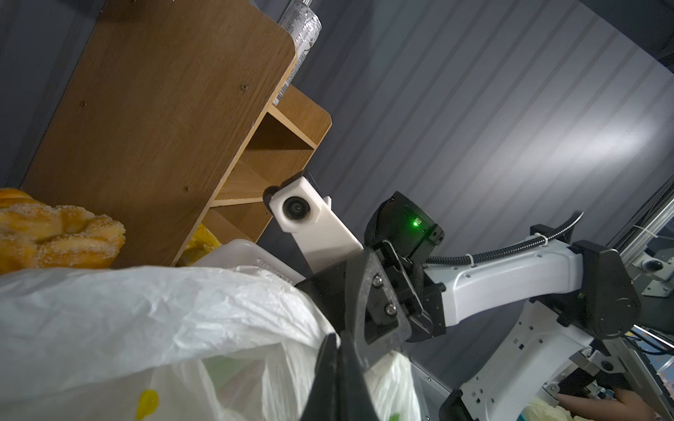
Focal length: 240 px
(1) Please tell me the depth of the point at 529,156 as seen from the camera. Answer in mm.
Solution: about 614 mm
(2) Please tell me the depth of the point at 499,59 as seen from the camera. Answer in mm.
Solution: about 596 mm
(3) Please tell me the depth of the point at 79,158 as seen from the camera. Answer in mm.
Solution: about 348 mm
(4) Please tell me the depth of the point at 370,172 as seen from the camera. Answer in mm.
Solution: about 665 mm
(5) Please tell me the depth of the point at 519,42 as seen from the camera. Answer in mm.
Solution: about 587 mm
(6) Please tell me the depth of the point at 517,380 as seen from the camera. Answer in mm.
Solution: about 330 mm
